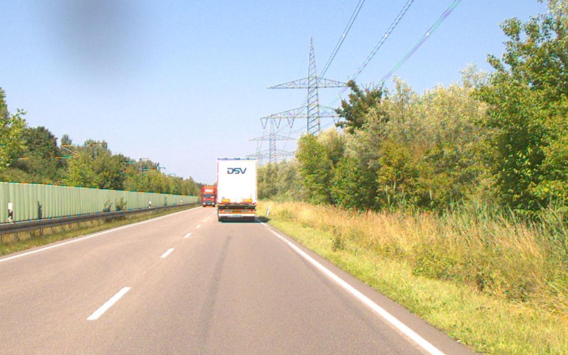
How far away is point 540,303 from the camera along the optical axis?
12.4 m

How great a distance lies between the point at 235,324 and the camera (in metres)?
10.7

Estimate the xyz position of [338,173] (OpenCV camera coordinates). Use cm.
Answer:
(336, -25, 5539)

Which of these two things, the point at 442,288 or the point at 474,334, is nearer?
the point at 474,334

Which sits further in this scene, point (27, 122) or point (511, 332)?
point (27, 122)

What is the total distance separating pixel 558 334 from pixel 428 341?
1.56 meters

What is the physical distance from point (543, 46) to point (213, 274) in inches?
398

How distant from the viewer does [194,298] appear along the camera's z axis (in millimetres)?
13677

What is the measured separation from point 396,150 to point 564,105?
22.6 metres

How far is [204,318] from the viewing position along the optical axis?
1136cm

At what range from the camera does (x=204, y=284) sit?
15731 millimetres

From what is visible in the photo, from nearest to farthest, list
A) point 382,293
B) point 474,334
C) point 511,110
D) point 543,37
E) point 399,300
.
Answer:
point 474,334 → point 399,300 → point 382,293 → point 511,110 → point 543,37

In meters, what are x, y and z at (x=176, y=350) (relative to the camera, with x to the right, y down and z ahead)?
(-1.08, 1.66, 8.92)

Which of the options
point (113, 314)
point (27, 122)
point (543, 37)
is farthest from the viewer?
point (27, 122)

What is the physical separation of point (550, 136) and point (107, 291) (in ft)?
36.5

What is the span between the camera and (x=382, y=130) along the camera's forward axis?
4384 centimetres

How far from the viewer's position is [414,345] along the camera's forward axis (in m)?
9.38

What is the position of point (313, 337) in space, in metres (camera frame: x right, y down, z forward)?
(0.32, 1.68, 9.83)

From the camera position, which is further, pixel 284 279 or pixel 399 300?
pixel 284 279

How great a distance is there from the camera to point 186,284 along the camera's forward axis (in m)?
15.7

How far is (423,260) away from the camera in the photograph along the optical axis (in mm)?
19891

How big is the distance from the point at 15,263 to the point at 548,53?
13.7 metres

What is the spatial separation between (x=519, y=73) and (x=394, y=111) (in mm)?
21829
